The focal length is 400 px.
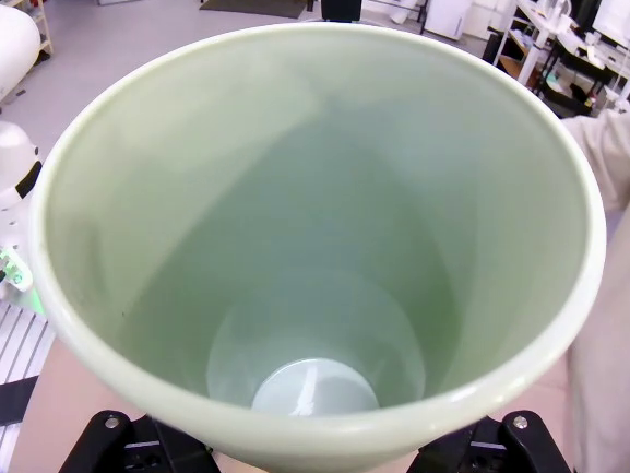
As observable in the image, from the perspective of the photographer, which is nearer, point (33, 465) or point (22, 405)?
point (33, 465)

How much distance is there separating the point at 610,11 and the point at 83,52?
3616mm

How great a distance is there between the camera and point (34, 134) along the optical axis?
1811 millimetres

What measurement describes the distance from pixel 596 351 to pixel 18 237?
0.760 meters

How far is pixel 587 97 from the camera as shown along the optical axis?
197.0 centimetres

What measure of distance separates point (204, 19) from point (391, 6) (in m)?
1.668

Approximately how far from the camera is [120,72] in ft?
7.316

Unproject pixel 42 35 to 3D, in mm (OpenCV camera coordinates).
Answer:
(-2136, -1597, 2298)

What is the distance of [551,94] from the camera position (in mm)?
1982

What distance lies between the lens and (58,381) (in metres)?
0.325

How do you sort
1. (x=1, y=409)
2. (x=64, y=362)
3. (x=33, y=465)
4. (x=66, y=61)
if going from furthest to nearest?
(x=66, y=61)
(x=1, y=409)
(x=64, y=362)
(x=33, y=465)

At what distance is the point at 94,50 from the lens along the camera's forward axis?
7.978 feet

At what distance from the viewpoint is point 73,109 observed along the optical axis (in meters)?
1.964

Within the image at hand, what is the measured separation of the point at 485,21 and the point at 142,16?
10.286 feet

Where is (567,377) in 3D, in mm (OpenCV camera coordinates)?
(300, 165, 383)

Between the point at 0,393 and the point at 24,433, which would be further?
the point at 0,393

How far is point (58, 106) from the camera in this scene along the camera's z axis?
6.479 ft

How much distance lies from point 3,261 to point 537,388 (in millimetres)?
750

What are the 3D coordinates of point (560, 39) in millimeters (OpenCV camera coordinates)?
(1456, -1172, 1827)

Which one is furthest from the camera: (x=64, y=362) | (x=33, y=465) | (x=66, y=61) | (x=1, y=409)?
(x=66, y=61)

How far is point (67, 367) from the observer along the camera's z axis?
33.6cm

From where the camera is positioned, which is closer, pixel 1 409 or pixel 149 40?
pixel 1 409

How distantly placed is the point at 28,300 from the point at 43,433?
0.981 ft
